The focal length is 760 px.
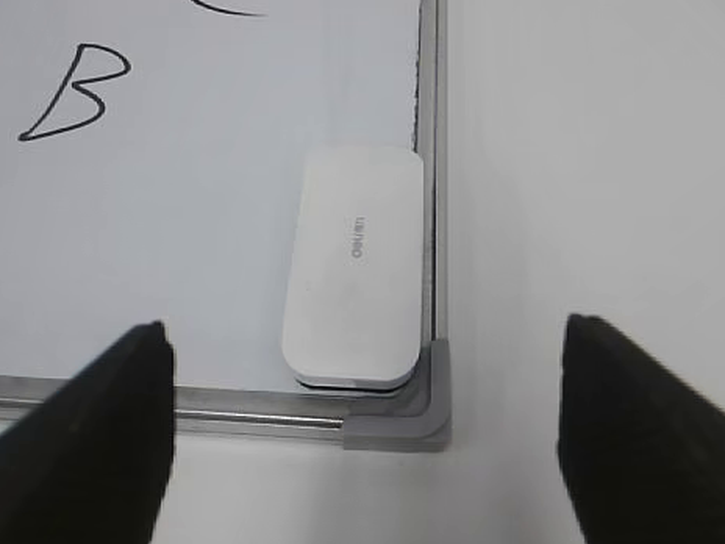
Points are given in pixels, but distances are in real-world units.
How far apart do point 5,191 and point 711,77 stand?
420mm

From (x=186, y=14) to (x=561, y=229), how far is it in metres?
0.278

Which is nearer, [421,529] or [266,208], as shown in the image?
[421,529]

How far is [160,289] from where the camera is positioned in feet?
1.253

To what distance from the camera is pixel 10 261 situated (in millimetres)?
392

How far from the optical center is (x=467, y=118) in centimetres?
45.2

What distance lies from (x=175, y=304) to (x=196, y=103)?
13.6cm

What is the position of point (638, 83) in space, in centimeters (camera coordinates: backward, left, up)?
(-46.6, -17.0, 11.6)

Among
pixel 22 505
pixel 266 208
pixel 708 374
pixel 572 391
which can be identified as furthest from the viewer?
pixel 266 208

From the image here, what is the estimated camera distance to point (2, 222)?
40.5 cm

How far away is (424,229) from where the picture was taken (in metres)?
0.392

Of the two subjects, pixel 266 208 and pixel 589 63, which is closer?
pixel 266 208

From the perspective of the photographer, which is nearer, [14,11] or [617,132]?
[617,132]

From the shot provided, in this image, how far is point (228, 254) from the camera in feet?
1.289

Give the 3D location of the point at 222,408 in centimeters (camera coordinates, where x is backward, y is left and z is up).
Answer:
(-34.7, 6.2, -6.0)

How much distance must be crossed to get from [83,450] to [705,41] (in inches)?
19.83

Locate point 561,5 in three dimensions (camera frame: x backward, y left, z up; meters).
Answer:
(-0.507, -0.135, 0.180)

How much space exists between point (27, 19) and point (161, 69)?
0.105 metres

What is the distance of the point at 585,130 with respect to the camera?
446mm

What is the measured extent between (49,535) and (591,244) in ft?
1.184

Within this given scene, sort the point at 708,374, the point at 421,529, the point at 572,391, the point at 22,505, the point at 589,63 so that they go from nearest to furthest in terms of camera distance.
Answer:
the point at 22,505
the point at 572,391
the point at 421,529
the point at 708,374
the point at 589,63

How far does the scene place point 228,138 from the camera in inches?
17.14

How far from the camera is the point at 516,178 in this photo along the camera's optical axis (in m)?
0.426
